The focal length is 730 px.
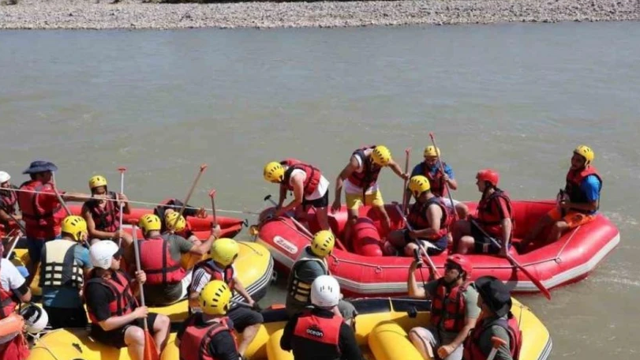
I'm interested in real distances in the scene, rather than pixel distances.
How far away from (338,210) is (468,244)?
53.5 inches

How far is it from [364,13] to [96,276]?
1906 centimetres

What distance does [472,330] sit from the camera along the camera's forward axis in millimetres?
4104

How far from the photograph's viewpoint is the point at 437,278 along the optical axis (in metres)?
5.07

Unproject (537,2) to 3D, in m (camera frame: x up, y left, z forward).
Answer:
(5.26, -6.46, 22.22)

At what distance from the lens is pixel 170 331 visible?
491 centimetres

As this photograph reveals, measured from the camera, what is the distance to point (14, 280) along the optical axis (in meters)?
3.88

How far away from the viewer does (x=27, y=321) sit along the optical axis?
4649 mm

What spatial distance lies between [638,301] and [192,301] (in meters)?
4.19

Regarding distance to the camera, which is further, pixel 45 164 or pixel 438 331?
pixel 45 164

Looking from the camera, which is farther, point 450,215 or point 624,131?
point 624,131

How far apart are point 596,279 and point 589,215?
0.68 meters

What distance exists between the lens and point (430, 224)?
614cm

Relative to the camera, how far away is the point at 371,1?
23.8 metres

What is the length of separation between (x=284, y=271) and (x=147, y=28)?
677 inches

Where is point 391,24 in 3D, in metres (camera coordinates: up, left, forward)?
(4.47, -2.04, 21.31)

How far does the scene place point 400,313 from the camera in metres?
5.12

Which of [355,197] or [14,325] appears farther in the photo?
[355,197]

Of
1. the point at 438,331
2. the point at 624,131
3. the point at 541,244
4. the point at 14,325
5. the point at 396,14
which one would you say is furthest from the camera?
the point at 396,14

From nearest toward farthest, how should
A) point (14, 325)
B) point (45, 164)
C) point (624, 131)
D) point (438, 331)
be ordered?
1. point (14, 325)
2. point (438, 331)
3. point (45, 164)
4. point (624, 131)

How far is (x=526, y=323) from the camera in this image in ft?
16.4

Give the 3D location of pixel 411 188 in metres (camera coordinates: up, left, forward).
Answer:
(-0.07, -0.77, 6.20)

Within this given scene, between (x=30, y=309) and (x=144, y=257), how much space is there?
0.83 m
